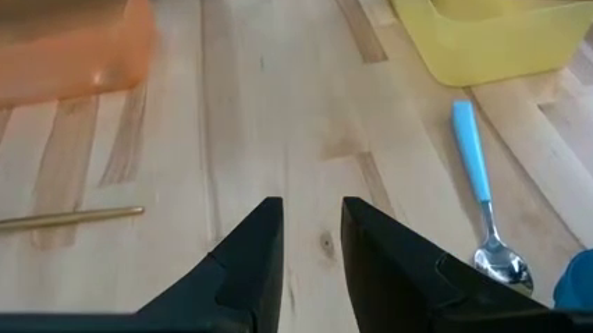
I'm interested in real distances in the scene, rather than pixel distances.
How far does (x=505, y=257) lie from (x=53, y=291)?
0.281 meters

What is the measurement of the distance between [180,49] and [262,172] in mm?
187

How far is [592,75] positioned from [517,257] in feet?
0.608

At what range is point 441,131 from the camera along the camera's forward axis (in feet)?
1.118

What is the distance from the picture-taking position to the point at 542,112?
0.342m

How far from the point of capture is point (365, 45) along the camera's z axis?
16.30 inches

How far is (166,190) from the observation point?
13.14 inches

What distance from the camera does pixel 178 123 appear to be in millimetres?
378

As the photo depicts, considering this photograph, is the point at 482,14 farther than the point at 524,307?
Yes

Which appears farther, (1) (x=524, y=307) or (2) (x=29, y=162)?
(2) (x=29, y=162)

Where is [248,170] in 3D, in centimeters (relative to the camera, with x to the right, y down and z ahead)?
(-3.6, 0.3, 33.7)

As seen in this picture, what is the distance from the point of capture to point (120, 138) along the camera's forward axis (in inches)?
14.69

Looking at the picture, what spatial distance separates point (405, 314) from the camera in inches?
2.92

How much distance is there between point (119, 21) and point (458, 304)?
1.235 feet

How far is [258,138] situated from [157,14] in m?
0.234

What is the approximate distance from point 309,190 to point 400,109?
103 mm

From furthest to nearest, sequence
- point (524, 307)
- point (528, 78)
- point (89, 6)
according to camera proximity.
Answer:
point (89, 6), point (528, 78), point (524, 307)

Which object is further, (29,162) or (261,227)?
(29,162)

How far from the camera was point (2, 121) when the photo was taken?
0.404m

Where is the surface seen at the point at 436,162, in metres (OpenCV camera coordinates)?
(0.098, -0.003, 0.324)

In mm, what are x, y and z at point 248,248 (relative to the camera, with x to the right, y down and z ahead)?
(-8, 14, 78)

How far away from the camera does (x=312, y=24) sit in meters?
0.444

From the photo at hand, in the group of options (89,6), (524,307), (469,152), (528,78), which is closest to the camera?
(524,307)
